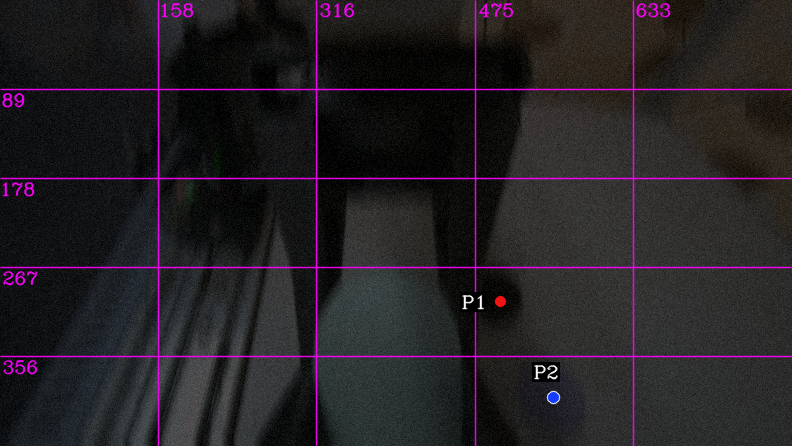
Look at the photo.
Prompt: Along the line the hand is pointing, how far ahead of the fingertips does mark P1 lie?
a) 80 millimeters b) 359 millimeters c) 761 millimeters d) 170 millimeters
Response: d)

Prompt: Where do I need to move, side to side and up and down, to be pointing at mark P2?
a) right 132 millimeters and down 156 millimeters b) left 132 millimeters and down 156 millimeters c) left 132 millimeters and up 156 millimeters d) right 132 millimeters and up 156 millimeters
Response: a)

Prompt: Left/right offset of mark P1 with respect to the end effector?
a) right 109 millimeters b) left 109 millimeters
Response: a)

